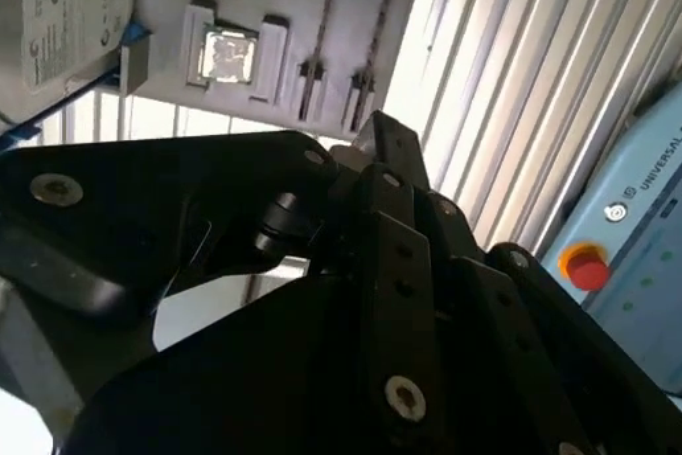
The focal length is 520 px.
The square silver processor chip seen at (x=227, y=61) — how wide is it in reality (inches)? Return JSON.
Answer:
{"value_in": 1.3}
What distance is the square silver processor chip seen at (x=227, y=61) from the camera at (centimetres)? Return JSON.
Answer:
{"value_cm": 34.4}
